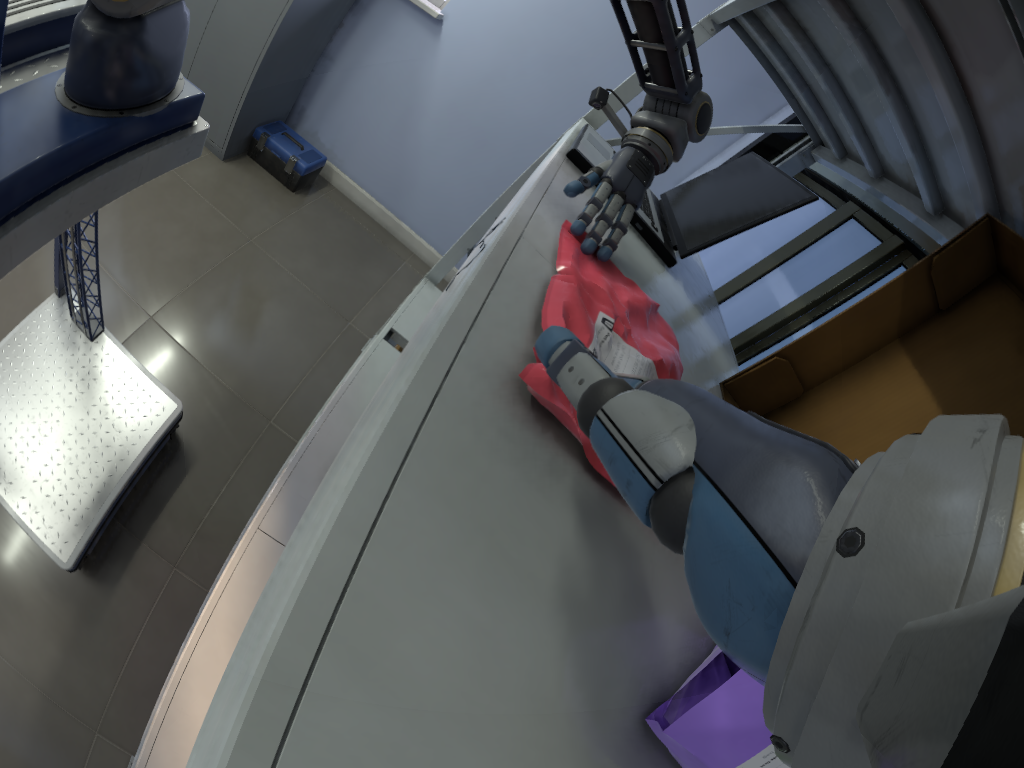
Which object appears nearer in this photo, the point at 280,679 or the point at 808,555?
the point at 808,555

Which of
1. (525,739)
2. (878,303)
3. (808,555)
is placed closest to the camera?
(808,555)

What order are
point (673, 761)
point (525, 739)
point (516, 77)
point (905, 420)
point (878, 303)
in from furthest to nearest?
point (516, 77), point (878, 303), point (905, 420), point (673, 761), point (525, 739)

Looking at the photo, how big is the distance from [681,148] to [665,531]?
496mm

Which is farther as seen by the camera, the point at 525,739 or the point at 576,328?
the point at 576,328

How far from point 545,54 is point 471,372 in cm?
187.8

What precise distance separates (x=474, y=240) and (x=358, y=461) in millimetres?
1233

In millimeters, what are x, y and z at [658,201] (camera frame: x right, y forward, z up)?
(335, 861, 418)

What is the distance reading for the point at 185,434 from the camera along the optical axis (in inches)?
41.21

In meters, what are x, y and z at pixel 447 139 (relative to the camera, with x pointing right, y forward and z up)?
(-0.312, 1.781, 1.181)

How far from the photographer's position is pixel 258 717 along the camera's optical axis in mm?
75

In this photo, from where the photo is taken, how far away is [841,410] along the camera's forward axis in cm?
43.0

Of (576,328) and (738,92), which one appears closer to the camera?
(576,328)

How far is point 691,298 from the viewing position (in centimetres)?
65.8

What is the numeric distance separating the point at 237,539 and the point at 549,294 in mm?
1258

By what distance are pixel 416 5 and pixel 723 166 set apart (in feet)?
5.16

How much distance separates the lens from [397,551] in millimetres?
135

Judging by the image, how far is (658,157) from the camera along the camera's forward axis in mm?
409

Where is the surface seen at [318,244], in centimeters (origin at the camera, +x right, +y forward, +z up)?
(-92.2, 178.4, 66.4)

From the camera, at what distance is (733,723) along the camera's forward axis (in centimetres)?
13.6

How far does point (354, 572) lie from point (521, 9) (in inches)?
80.21

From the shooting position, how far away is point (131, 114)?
8.84 inches

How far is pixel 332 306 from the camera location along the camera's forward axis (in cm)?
169.3
